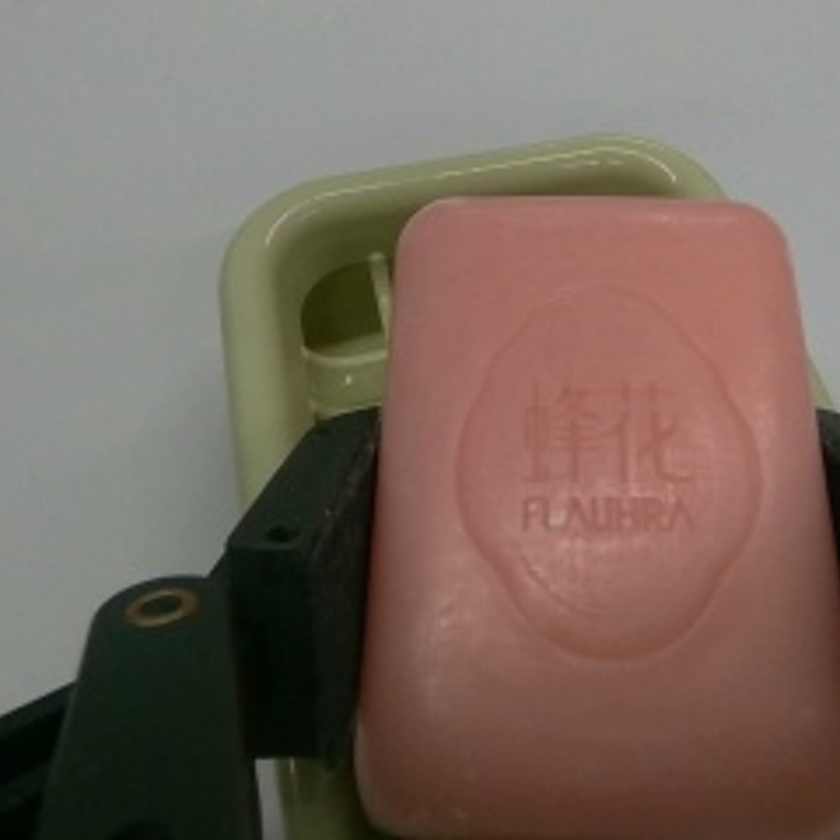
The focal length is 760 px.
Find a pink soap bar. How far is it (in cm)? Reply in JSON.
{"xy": [614, 691], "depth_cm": 7.3}
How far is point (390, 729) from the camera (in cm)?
7.3
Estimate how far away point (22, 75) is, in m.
0.178
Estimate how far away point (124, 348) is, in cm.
14.8
